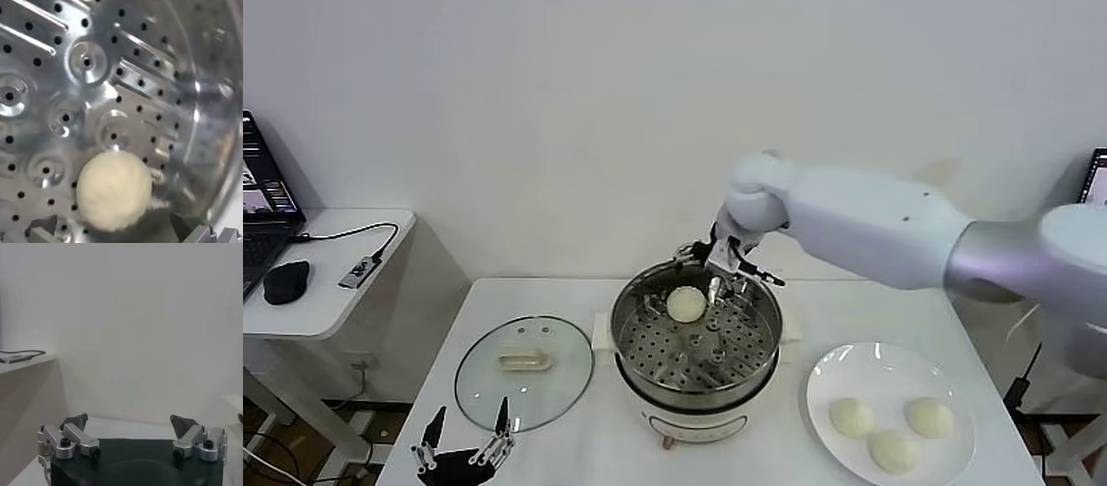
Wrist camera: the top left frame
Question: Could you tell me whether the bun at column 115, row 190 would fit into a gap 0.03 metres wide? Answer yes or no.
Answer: no

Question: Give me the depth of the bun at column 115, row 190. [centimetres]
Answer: 23.9 centimetres

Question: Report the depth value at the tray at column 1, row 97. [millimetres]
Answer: 221 millimetres

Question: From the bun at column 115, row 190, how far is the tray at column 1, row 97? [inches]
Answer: 4.8 inches

